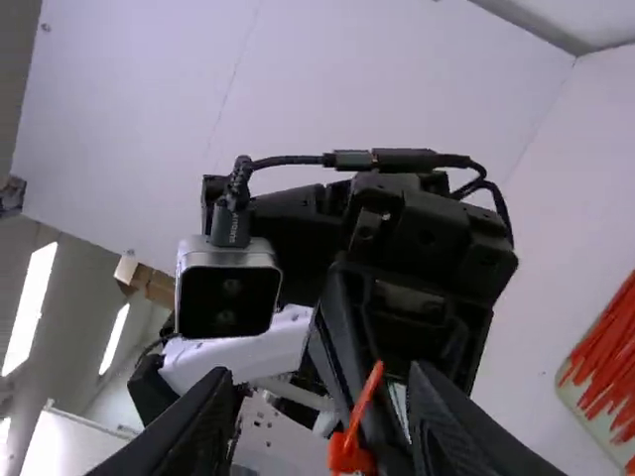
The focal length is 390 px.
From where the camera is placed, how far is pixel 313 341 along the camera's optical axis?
170 millimetres

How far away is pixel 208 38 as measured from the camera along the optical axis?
740 millimetres

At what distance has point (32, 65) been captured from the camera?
75.5cm

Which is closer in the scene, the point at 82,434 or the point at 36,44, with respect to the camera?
the point at 36,44

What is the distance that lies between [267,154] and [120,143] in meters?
0.303

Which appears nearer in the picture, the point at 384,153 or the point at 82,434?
the point at 384,153

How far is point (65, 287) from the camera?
3.191 metres

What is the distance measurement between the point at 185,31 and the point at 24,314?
3.065m

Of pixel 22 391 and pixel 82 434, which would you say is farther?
pixel 82 434

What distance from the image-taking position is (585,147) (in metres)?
0.633

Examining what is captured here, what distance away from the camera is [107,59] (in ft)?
2.459

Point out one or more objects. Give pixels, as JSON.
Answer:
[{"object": "tie", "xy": [357, 421]}]

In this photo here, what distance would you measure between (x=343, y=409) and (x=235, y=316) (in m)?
0.064

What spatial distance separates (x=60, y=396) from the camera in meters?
3.720

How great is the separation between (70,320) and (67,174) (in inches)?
126.66

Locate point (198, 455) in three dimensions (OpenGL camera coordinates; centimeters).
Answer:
(-2.2, -3.9, -7.1)

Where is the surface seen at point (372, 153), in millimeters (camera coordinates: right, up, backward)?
(28, 47, -206)

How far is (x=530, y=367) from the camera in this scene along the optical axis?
55.4 cm
